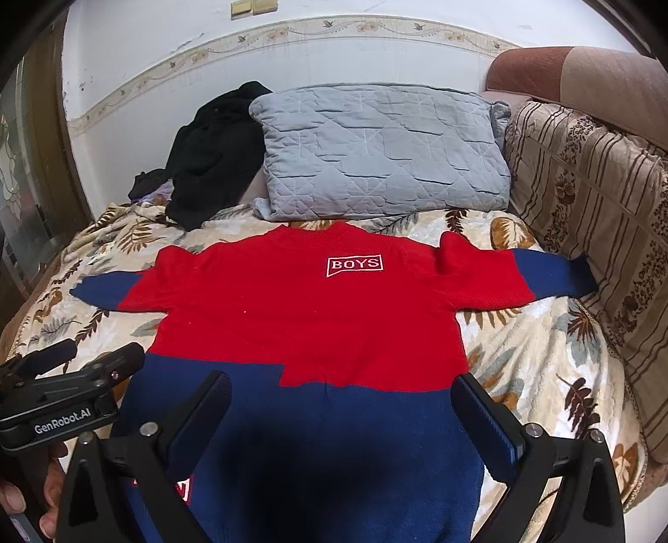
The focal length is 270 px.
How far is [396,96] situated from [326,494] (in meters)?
0.691

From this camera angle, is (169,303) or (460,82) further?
(460,82)

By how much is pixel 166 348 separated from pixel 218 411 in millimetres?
268

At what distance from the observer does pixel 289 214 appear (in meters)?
0.501

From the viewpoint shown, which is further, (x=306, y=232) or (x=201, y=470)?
(x=306, y=232)

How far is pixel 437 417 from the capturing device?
20.1 centimetres

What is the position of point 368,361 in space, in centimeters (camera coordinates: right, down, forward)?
(3.6, 9.4, 26.6)

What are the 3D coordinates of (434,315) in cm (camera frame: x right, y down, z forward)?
(12.5, 5.3, 30.7)

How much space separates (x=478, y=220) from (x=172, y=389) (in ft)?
1.934

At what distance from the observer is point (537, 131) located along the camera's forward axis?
1.241ft

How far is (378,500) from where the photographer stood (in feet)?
0.484

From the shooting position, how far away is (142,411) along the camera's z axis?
208mm

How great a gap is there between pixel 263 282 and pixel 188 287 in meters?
0.126

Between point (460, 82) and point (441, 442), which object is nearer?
point (441, 442)

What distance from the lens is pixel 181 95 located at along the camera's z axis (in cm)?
72.0

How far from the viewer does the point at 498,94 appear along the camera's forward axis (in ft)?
1.760

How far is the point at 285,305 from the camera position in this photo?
1.134ft

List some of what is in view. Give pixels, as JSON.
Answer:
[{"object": "striped brown cushion", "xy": [601, 232]}]
